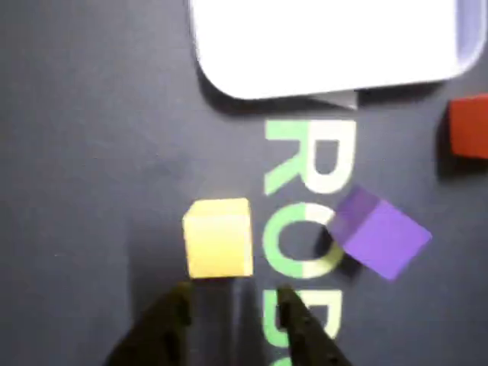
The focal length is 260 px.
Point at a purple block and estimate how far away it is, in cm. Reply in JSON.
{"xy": [380, 235], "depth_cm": 11.7}
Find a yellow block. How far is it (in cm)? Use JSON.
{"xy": [219, 238], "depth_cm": 11.5}
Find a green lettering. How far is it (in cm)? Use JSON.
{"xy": [309, 165], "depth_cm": 14.1}
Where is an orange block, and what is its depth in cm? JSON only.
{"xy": [467, 127], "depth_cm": 12.8}
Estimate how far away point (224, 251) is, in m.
0.117
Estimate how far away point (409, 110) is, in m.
0.135
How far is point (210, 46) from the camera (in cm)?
12.3
